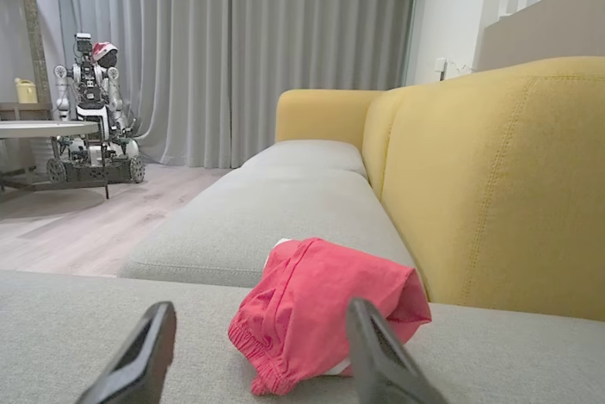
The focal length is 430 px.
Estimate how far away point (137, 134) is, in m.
3.908
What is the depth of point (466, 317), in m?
0.485
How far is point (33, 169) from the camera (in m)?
3.267
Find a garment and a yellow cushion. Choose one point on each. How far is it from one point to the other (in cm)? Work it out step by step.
Garment: at (289, 338), depth ≈ 31.0 cm
Yellow cushion: at (552, 152), depth ≈ 53.5 cm
Difference in the image plane ≈ 39.4 cm
Depth difference = 53.5 - 31.0 = 22.5 cm
Distance = √(difference in the image plane² + depth difference²) = √(39.4² + 22.5²) = 45.4 cm
